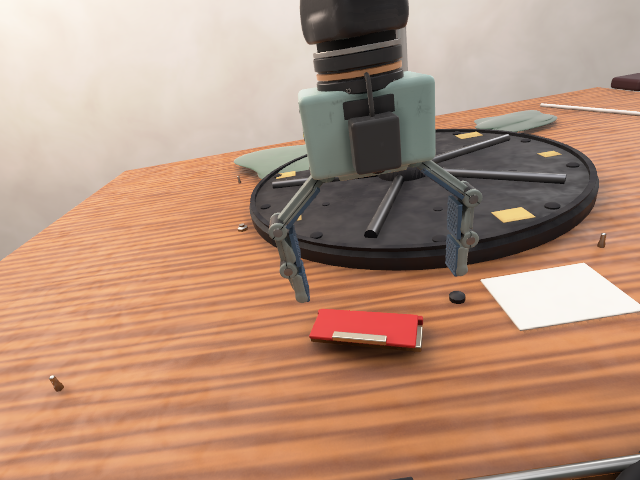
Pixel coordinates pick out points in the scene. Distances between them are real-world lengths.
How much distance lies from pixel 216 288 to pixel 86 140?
1.888m

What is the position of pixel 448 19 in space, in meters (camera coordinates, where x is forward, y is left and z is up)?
(1.832, -0.644, 1.106)

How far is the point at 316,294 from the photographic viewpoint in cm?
52.6

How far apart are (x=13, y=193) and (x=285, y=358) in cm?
242.3

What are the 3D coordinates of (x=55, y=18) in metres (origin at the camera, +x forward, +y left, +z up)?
(1.723, 1.247, 1.045)

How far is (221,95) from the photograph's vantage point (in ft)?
6.314

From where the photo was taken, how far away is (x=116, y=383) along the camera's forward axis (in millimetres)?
434

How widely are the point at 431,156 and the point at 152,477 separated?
0.363m

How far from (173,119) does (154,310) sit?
168.5 cm

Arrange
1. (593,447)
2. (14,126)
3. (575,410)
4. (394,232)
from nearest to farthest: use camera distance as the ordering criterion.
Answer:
(593,447), (575,410), (394,232), (14,126)

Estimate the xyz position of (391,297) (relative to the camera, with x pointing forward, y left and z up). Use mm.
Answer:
(493, -96, -78)

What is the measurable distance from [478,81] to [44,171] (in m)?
2.448

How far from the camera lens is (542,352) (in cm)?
37.6

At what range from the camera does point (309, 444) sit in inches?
12.96

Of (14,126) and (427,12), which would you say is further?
(14,126)

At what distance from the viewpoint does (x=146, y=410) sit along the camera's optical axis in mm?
392

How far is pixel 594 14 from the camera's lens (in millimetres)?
1864

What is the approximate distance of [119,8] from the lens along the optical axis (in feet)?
5.647

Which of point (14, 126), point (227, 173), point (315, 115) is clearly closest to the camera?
point (315, 115)

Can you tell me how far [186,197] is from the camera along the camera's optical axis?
1019 millimetres

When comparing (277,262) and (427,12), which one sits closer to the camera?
(277,262)

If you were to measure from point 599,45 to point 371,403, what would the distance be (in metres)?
2.438

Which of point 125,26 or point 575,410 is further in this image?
point 125,26
